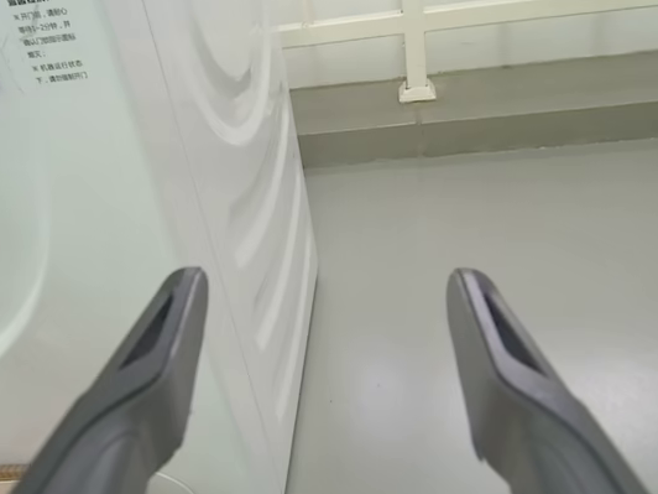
### Which of the two, pixel 51,45 or pixel 220,5, is further from the camera?
pixel 220,5

### I need the actual distance from pixel 286,172 to pixel 450,1, not the on-screen one. I need it in cm.
65.9 cm

### Okay, how far behind pixel 588,433 does pixel 286,172 sit? I need it in cm.
60.5 cm

### Identify the one closer to the camera: pixel 527,405 or pixel 450,1.
pixel 527,405

